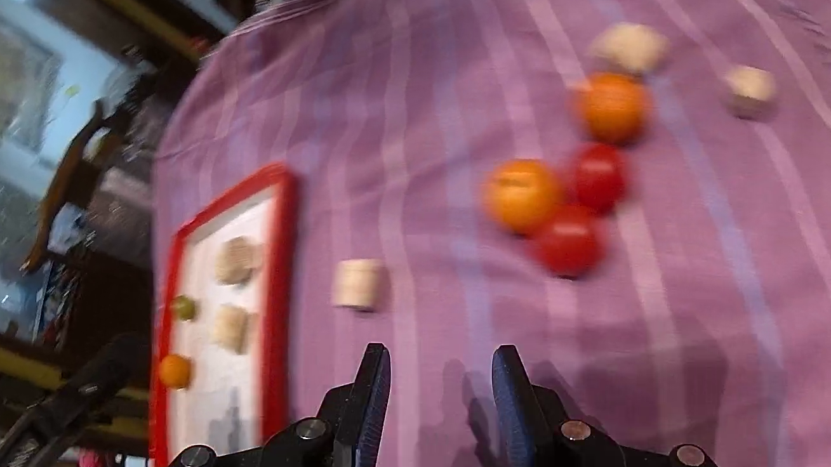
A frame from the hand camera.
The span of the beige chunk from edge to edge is 3 centimetres.
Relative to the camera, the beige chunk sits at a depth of 21 centimetres.
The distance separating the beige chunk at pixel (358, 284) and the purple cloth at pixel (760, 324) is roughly 20 centimetres.
